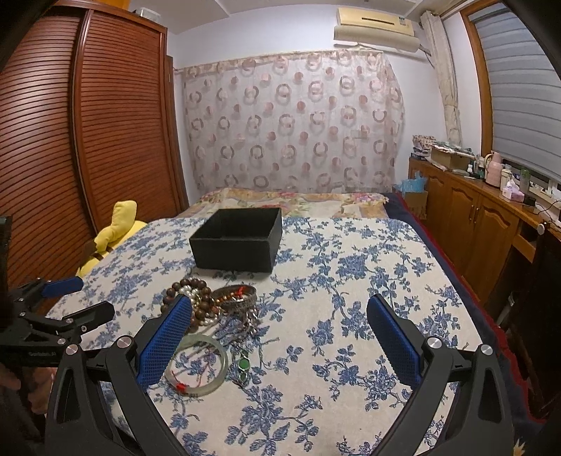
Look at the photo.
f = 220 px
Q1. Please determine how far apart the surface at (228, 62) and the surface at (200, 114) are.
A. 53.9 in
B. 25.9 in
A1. B.

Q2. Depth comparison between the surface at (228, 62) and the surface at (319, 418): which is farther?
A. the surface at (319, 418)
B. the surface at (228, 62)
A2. B.

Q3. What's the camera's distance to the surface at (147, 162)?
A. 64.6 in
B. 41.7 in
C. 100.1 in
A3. B.

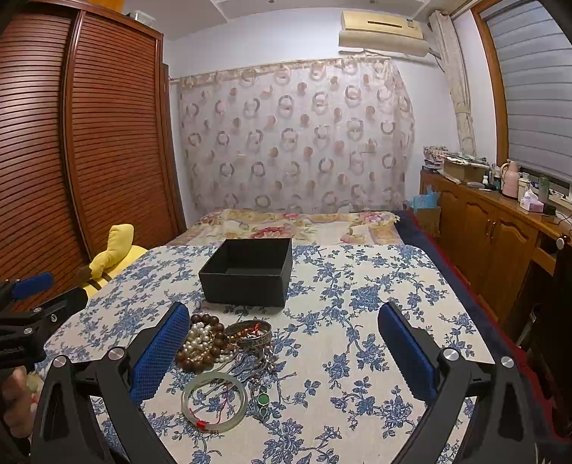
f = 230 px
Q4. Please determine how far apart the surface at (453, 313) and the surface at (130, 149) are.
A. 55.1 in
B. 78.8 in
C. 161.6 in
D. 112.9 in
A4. A.

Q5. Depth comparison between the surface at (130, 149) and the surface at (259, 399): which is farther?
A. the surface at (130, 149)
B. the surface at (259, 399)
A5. A.

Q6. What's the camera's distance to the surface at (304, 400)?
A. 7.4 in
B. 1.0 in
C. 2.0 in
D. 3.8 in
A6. A.

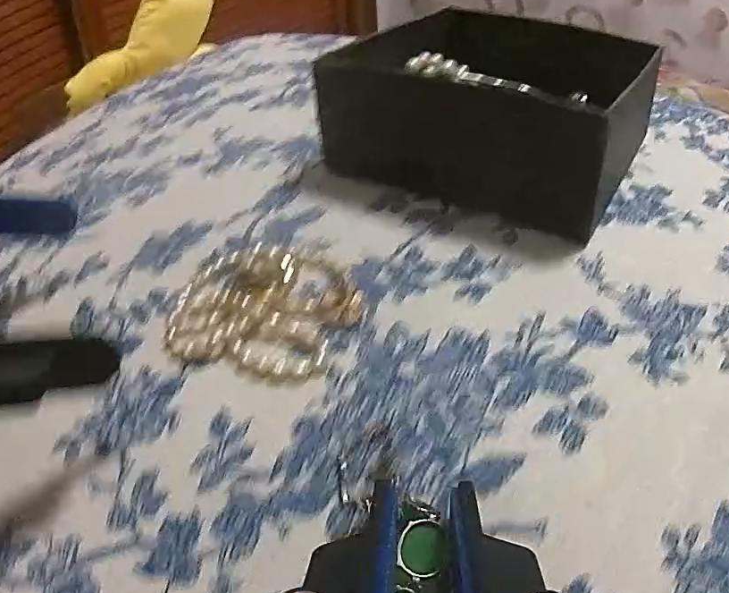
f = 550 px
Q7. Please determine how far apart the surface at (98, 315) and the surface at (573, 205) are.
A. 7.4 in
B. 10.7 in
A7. A.

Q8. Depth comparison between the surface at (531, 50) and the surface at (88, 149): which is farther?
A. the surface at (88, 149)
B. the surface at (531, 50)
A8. A.

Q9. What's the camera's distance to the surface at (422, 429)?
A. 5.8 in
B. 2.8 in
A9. A.

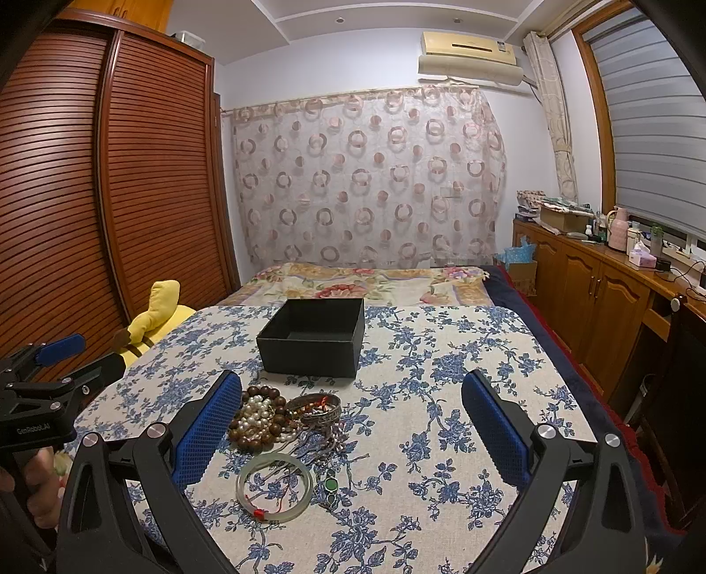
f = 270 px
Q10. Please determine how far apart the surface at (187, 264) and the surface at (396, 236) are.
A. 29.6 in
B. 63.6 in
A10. B.

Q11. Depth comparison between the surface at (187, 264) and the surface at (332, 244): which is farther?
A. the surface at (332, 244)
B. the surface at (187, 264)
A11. A.

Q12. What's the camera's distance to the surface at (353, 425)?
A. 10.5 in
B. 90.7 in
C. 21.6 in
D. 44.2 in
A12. A.

